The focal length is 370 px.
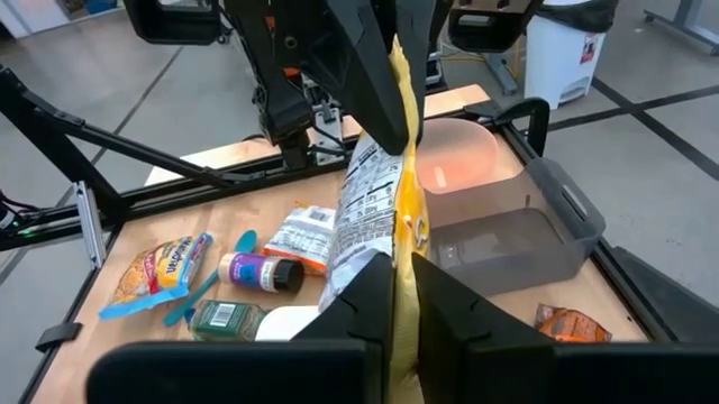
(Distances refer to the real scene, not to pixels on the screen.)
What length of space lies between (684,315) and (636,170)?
3.696 feet

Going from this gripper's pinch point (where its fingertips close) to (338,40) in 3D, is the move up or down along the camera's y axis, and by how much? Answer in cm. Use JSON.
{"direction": "up", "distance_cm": 7.9}

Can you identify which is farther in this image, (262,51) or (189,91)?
(189,91)

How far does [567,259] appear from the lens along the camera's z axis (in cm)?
39.2

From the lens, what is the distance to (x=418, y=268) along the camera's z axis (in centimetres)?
9.2

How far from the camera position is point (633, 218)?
1.42 metres

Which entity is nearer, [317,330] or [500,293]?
[317,330]

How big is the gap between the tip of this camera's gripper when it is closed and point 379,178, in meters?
0.03

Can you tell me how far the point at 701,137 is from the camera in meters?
1.66

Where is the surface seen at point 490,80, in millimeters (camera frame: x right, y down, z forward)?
(844, -812, 2367)

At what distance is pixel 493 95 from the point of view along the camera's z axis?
223.1cm

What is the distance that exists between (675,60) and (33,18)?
6853mm

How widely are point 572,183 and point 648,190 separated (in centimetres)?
142.7

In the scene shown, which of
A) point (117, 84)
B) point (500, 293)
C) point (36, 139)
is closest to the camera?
point (500, 293)

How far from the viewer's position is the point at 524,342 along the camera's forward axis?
0.06 meters

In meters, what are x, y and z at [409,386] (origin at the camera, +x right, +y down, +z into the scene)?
(0.011, 0.043, 0.085)

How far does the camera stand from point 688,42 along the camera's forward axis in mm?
2236

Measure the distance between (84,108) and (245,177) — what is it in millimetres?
3781

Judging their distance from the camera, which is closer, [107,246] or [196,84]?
[107,246]

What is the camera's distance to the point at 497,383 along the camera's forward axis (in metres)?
0.05

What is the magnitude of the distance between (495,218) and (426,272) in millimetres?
452

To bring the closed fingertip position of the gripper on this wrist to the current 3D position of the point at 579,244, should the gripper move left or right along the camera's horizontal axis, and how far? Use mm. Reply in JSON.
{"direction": "right", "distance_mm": 214}

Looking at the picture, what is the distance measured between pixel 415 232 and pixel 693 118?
7.664 ft

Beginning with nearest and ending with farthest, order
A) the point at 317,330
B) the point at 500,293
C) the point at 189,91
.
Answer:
1. the point at 317,330
2. the point at 500,293
3. the point at 189,91

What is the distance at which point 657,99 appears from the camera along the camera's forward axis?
191.5 cm

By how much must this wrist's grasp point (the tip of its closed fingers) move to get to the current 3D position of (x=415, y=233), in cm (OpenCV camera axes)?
(0.6, -0.9, 0.3)

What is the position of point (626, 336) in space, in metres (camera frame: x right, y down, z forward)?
(0.268, 0.133, 0.364)
